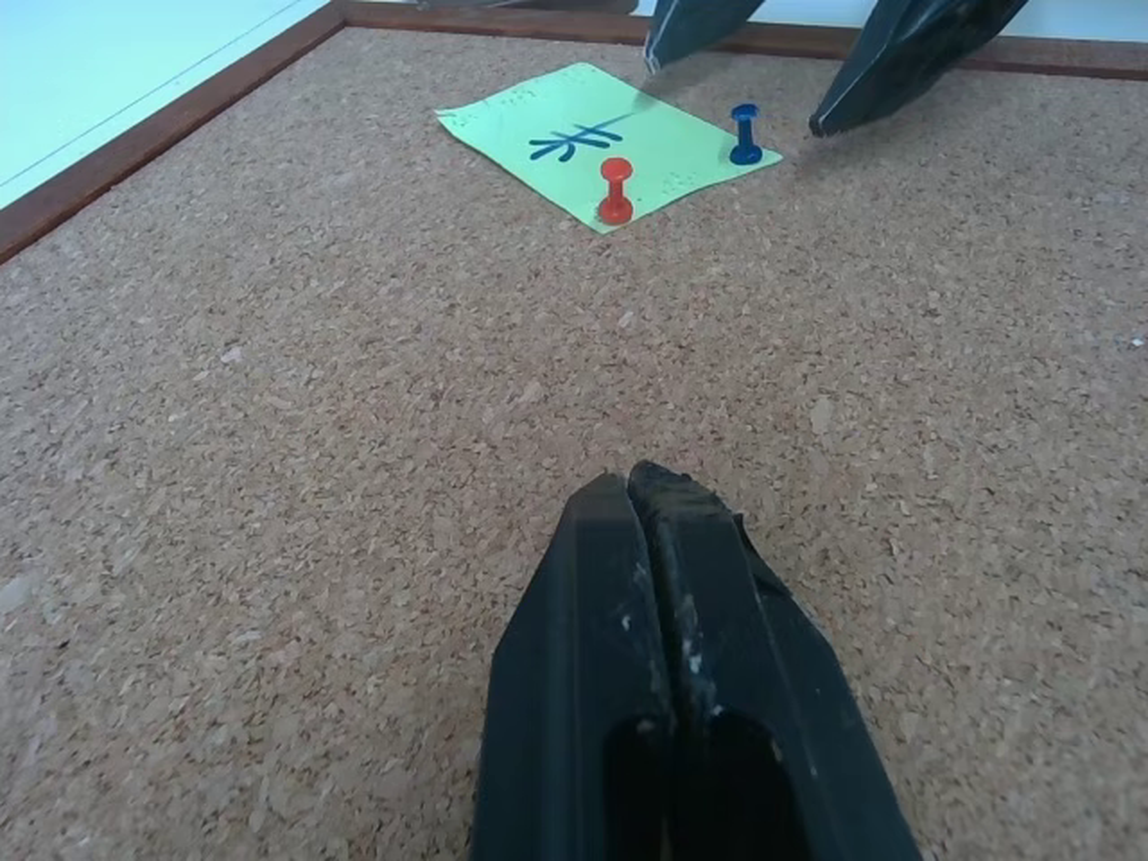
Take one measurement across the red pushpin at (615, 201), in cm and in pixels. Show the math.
Real size ≈ 1.4 cm
Edge pixels: (615, 158), (615, 225)
Apparent size = 225 - 158 = 67 px
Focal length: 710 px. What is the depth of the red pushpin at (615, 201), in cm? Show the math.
Distance = focal length * real size / apparent size = 710 * 1.4 / 67 = 14.8 cm
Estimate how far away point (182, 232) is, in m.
0.167
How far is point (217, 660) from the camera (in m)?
0.095
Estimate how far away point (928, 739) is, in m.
0.082
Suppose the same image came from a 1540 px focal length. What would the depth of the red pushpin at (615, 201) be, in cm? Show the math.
Distance = focal length * real size / apparent size = 1540 * 1.4 / 67 = 32.2 cm
